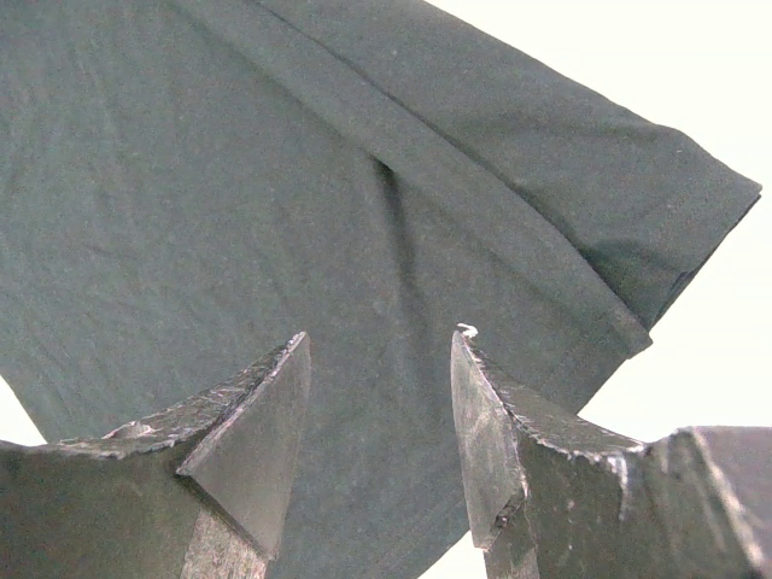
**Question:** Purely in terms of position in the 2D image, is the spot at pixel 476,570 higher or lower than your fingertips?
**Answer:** In the 2D image, the spot at pixel 476,570 appears lower than the fingertips.

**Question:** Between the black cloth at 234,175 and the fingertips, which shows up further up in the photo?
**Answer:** The black cloth at 234,175 is further up in the photo.

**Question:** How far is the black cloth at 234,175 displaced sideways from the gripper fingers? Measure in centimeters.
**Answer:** Roughly 9.8 cm left for the black cloth at 234,175.

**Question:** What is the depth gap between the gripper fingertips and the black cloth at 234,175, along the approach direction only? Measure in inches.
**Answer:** 6.5 in or so.

